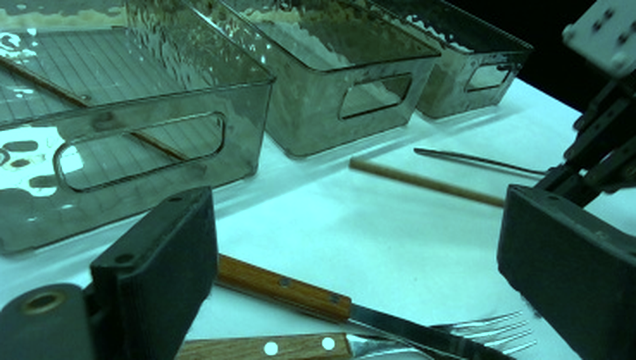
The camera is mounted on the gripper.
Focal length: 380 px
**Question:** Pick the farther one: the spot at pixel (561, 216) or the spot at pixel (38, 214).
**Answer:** spot at pixel (38, 214)

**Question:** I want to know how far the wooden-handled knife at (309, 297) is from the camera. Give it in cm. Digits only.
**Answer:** 19.2

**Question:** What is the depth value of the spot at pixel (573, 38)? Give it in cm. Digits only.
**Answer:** 21.0

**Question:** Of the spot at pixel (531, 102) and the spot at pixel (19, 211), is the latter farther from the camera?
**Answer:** No.

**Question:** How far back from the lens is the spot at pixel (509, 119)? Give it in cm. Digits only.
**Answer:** 44.4

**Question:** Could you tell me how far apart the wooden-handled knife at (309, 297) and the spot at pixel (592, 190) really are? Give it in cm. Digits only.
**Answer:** 19.2

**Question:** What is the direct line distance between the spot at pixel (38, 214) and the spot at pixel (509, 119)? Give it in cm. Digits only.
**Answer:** 45.9

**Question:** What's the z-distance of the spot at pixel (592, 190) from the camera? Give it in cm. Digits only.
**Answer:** 23.2

